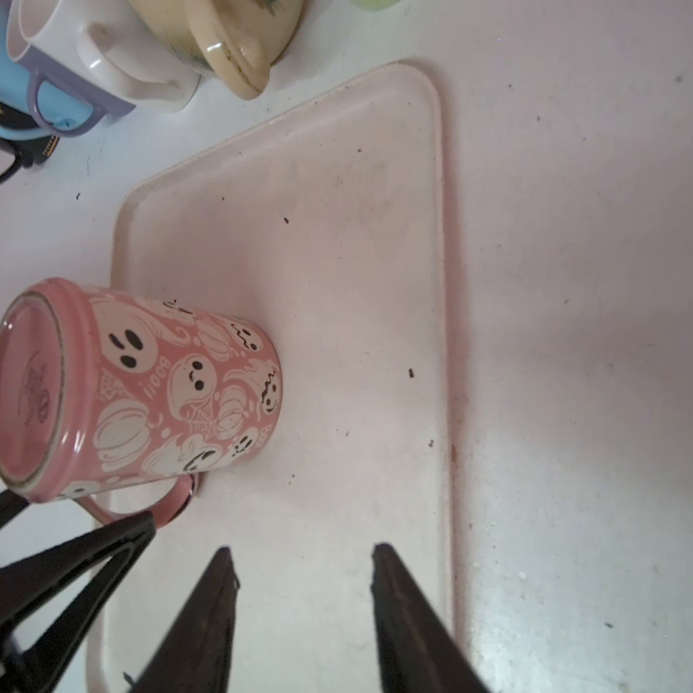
Question: Coming at the blue mug @ column 2, row 82 from the side nearest the gripper: is that from the right or left in the image?
Answer: Right.

Question: What sign is the blue mug @ column 2, row 82's horizontal offset from centre if leftward counts as positive, positive or negative?
Answer: Positive.

